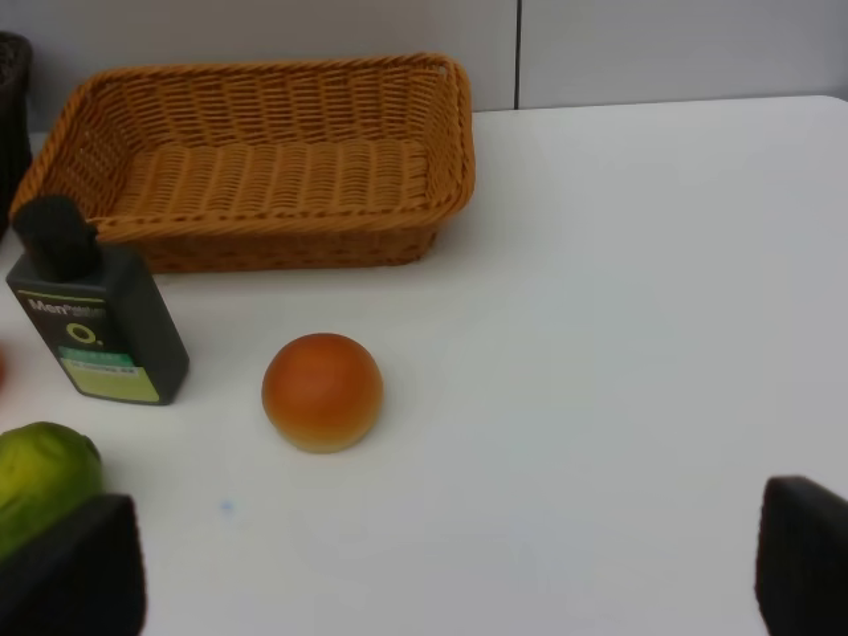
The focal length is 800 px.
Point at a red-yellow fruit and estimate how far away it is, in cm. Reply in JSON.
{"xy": [322, 391], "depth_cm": 41.8}
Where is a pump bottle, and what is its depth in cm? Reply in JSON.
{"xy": [100, 312], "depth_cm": 40.8}
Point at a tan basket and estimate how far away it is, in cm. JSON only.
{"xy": [265, 159], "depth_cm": 63.3}
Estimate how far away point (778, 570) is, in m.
0.114
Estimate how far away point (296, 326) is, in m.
0.513
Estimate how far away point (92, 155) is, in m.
0.581
